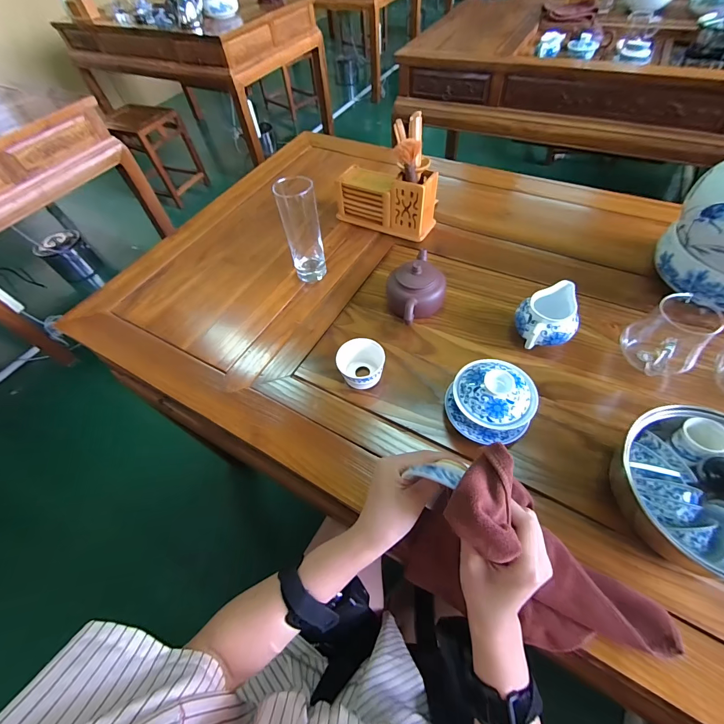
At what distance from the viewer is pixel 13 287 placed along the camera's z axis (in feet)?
5.96

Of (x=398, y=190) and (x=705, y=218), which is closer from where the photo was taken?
(x=705, y=218)

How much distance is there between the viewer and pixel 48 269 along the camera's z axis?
2.02 meters

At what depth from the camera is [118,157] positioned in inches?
60.11

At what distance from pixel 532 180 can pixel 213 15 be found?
2.30 m

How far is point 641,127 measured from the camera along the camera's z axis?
1211 mm

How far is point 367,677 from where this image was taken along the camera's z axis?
44.1 cm

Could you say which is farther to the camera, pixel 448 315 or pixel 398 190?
pixel 398 190

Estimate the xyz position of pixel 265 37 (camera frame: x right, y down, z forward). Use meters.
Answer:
(-0.584, -1.968, 2.063)

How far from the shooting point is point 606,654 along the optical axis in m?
0.32

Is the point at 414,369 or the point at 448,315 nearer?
the point at 414,369

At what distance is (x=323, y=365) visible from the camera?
0.52 m

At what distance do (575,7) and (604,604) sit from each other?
2335 millimetres

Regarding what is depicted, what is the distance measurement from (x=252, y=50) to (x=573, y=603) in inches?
109.17

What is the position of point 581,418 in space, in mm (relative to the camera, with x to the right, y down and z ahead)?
(285, 73, 442)

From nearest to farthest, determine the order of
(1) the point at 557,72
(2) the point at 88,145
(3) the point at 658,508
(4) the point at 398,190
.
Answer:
(3) the point at 658,508, (4) the point at 398,190, (1) the point at 557,72, (2) the point at 88,145

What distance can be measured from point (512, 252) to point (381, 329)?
0.29 m

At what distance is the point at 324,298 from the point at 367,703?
0.56 metres

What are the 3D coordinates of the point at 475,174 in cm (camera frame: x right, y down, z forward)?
(27.8, -45.8, 83.2)

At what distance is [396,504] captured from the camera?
0.33 m

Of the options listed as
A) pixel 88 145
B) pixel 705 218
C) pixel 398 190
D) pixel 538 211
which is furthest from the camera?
pixel 88 145

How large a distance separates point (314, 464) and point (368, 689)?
284mm

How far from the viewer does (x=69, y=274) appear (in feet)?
6.91
